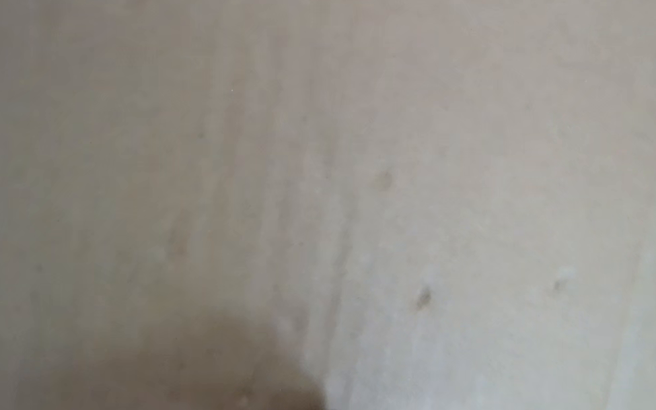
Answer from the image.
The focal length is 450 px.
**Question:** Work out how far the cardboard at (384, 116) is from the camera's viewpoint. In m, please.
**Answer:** 0.096 m

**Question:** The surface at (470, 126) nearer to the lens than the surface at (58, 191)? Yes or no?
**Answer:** no

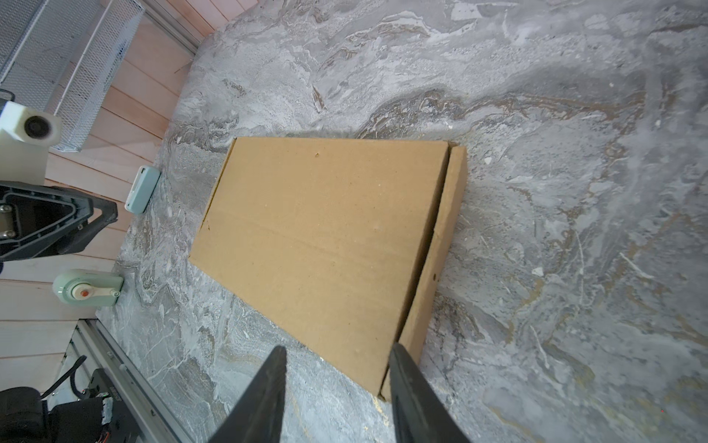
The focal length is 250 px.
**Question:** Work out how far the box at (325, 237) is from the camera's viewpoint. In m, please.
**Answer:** 0.204 m

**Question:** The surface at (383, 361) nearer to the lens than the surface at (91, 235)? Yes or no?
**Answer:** yes

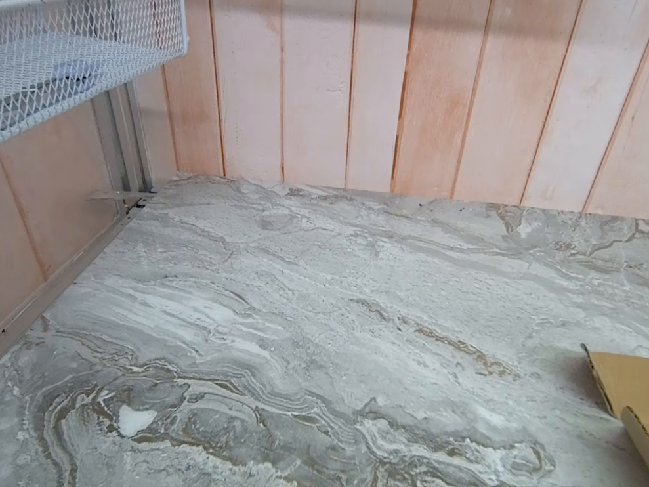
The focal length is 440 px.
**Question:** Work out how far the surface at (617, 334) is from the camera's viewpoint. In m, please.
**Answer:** 0.309 m

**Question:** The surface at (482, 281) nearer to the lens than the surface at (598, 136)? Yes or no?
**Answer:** yes

